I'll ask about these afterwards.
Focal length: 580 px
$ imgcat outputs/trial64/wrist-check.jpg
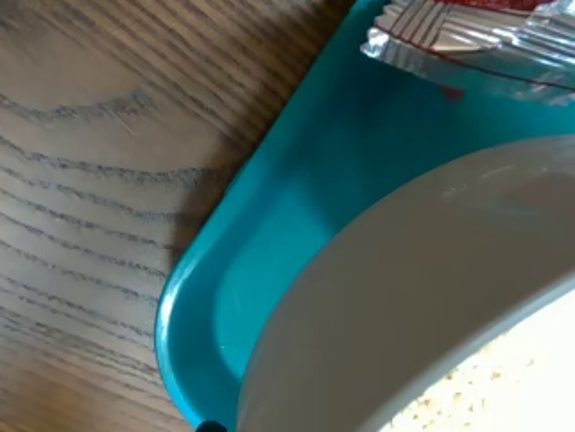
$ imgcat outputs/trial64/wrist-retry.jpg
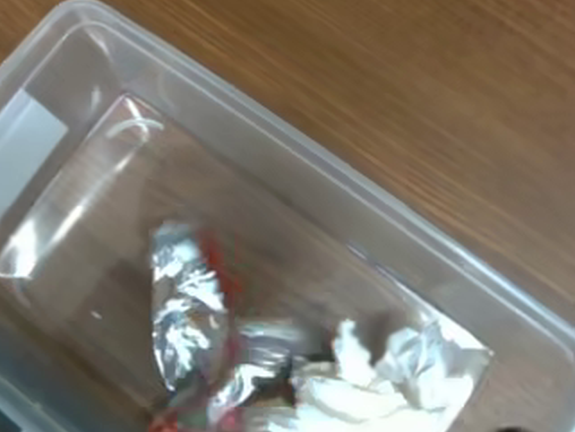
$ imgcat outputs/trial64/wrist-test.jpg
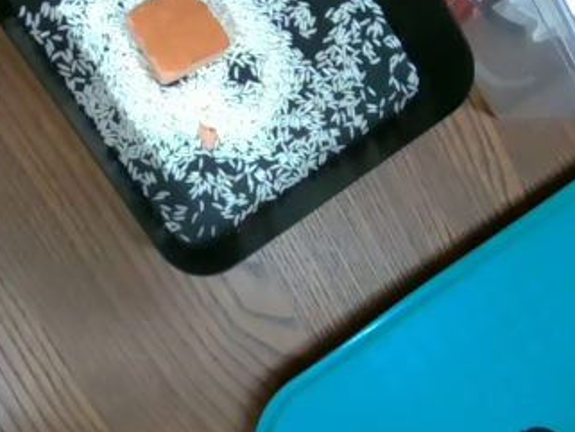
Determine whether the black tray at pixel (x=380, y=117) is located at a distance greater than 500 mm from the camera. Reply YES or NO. NO.
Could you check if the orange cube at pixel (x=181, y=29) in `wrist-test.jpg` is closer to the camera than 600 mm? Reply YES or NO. YES.
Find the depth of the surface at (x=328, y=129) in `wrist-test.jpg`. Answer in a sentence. The estimated depth of the surface at (x=328, y=129) in `wrist-test.jpg` from the camera is 329 mm.
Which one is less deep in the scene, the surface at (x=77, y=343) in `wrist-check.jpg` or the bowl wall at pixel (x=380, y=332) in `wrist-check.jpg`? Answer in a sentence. Comparing the surface at (x=77, y=343) in `wrist-check.jpg` and the bowl wall at pixel (x=380, y=332) in `wrist-check.jpg`, the smaller distance from the camera belongs to the bowl wall at pixel (x=380, y=332) in `wrist-check.jpg`.
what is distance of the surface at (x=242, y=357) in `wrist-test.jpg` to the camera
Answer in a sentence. The camera sees the surface at (x=242, y=357) in `wrist-test.jpg` at a depth of 327 mm.
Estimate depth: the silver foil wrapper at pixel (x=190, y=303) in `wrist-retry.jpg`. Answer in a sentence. The estimated depth of the silver foil wrapper at pixel (x=190, y=303) in `wrist-retry.jpg` from the camera is 331 mm.
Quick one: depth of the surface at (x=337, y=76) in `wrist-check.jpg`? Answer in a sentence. Looking through the camera, the surface at (x=337, y=76) in `wrist-check.jpg` is about 138 mm away.
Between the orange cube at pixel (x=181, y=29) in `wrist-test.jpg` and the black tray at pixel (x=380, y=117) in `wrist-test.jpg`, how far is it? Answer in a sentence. Between the black tray at pixel (x=380, y=117) in `wrist-test.jpg` and the orange cube at pixel (x=181, y=29) in `wrist-test.jpg`, the distance is 122 mm.
